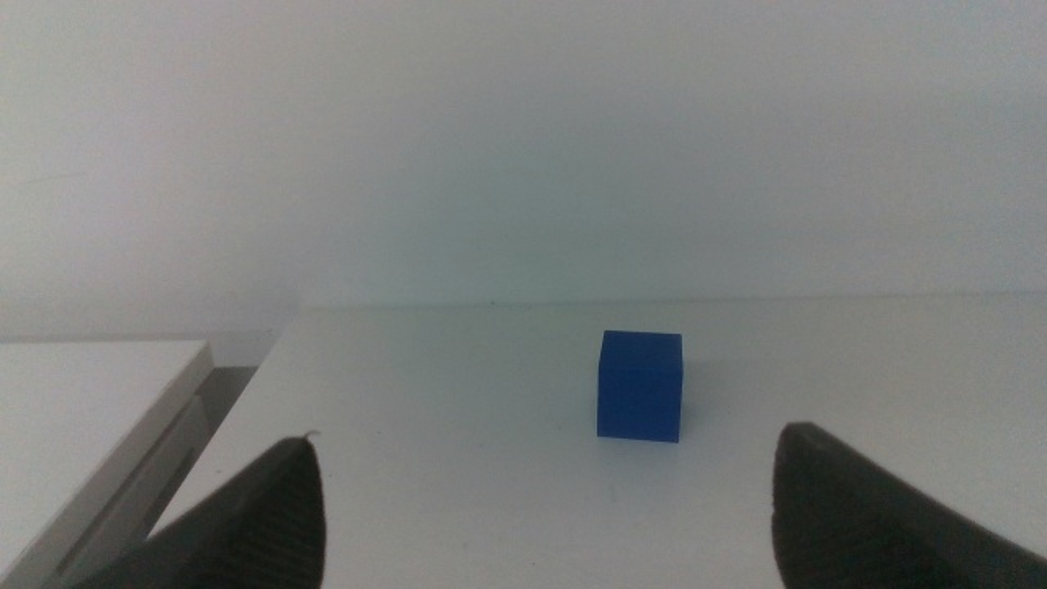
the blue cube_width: 5 centimetres.
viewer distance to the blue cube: 46 centimetres.
